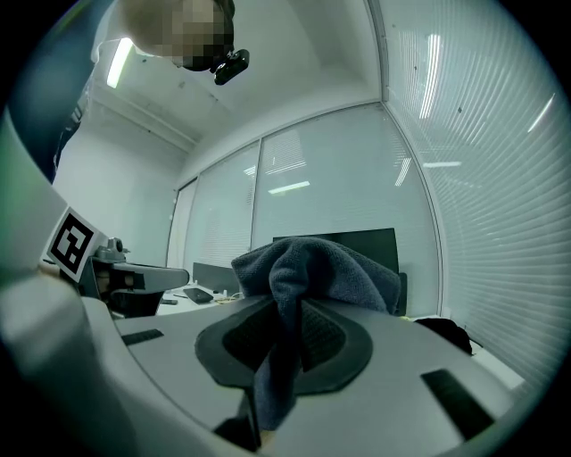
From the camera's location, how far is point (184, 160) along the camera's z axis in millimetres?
2621

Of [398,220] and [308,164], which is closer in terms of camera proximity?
[398,220]

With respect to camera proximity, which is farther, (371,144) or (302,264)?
(371,144)

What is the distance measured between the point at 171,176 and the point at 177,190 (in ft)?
1.241

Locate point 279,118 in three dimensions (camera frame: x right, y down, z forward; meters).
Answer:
(-0.080, -1.232, 1.293)

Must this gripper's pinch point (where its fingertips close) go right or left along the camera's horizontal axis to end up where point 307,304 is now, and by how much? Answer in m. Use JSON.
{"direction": "right", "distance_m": 0.020}

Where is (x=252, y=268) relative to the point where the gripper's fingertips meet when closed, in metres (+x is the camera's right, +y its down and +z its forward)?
(-0.022, -0.018, 0.003)

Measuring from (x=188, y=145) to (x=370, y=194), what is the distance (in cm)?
383.9

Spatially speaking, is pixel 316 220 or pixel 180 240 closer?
pixel 316 220

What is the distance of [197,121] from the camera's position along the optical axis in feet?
7.014

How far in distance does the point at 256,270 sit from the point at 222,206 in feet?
4.882

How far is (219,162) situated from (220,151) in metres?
0.204

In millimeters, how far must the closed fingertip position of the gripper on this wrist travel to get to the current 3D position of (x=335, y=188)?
887

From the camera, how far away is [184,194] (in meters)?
2.209

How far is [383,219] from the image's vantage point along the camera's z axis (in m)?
0.688

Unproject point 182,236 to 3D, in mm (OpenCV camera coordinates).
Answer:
(-1651, 169, 1821)

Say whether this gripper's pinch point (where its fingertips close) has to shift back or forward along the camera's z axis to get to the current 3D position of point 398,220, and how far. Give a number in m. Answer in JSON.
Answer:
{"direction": "forward", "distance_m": 0.538}

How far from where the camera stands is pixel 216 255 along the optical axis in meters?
1.282

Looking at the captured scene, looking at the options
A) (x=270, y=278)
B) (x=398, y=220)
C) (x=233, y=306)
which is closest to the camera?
(x=233, y=306)

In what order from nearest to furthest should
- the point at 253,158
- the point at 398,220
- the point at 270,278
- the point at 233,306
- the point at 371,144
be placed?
the point at 233,306 → the point at 270,278 → the point at 398,220 → the point at 371,144 → the point at 253,158

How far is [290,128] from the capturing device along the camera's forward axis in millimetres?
1205

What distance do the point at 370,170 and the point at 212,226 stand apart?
158.7 cm

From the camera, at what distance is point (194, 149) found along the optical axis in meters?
2.497

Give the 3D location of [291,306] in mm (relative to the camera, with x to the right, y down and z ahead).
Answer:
(3, 56, 85)

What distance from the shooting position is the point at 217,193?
60.15 inches

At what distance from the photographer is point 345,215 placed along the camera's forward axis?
79.8 cm

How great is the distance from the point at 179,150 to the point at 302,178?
135.68 inches
